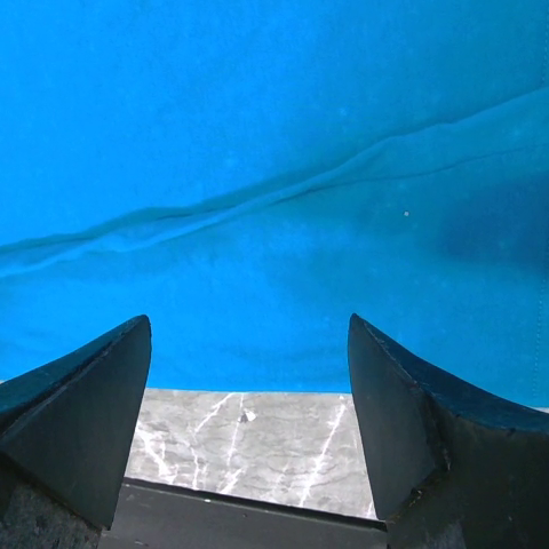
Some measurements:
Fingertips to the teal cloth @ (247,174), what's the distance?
about 73 mm

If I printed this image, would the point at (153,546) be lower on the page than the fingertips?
yes

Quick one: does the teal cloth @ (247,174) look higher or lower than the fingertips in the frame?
higher

